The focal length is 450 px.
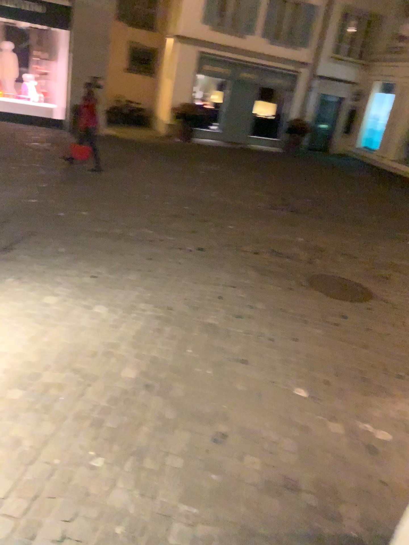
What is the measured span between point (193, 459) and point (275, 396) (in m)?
0.85

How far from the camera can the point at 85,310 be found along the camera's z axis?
11.8 ft

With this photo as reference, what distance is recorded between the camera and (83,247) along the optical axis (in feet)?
16.0

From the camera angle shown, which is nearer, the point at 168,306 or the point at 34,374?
the point at 34,374

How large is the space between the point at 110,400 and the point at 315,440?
1.22m

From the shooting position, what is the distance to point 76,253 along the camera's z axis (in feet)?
15.3

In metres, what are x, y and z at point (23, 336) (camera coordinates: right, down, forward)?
(-1.24, 0.48, 3.11)

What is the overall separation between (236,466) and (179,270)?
2.66 meters

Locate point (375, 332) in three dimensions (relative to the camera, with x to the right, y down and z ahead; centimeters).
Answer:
(160, 61, 423)

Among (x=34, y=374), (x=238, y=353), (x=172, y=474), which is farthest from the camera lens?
(x=238, y=353)

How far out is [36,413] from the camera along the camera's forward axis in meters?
2.44

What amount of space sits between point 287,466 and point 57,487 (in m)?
1.17

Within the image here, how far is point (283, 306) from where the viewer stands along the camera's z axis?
4.39 meters

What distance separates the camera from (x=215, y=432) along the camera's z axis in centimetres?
257

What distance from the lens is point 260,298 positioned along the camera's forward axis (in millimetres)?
4484

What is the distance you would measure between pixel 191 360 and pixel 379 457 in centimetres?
134

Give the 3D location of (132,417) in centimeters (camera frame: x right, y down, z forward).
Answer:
(-40, 85, 256)

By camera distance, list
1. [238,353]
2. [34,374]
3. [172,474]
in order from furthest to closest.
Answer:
[238,353] → [34,374] → [172,474]

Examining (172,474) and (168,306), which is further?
(168,306)

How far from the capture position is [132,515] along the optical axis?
1.96 m

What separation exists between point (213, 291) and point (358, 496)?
2437 millimetres

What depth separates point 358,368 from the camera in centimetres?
353
